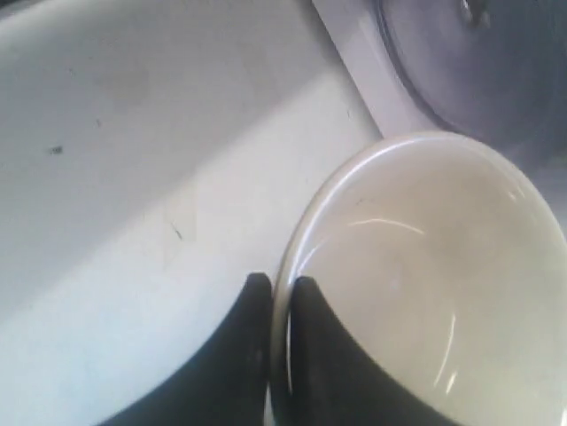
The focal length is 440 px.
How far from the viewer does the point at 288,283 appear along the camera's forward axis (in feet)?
0.361

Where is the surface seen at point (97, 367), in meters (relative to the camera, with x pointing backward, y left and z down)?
(-0.227, 0.095, 0.089)

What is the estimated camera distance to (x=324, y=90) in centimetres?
33.5

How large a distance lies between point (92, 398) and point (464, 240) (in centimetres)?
19.4

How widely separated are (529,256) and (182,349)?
185 millimetres

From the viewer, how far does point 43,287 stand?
22.0 centimetres

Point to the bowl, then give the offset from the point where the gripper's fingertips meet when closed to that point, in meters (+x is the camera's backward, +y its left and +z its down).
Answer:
[426, 292], offset (-0.040, -0.053, 0.004)

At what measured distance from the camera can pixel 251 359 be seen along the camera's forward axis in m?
0.077

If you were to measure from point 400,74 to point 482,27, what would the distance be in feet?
0.322

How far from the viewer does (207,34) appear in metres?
0.288

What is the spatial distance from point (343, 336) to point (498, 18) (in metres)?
0.366

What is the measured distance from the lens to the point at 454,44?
1.148 ft

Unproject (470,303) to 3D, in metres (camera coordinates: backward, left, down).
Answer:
(-0.160, -0.068, 0.039)

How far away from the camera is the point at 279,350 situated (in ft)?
0.343

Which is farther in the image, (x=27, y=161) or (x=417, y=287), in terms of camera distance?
(x=27, y=161)

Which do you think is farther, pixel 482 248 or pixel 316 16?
pixel 316 16

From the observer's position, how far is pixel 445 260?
0.530 feet

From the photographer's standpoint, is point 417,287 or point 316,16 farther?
point 316,16
